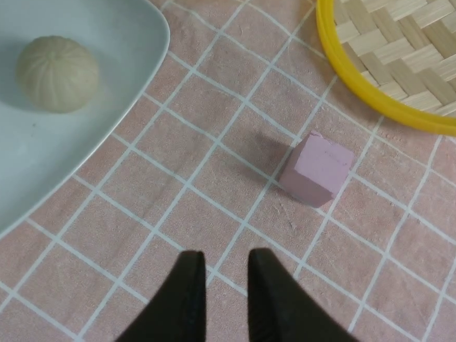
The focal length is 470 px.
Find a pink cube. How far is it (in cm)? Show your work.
Pixel: (314, 174)
Edges: (300, 200), (332, 143)
Apparent size = sqrt((332 - 300)^2 + (200 - 143)^2) = 65 px
Real size: about 4.6 cm
Depth = focal length * real size / apparent size = 470 * 4.6 / 65 = 33.3 cm
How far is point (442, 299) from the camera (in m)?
0.331
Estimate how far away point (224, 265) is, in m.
0.313
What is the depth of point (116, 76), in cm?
34.0
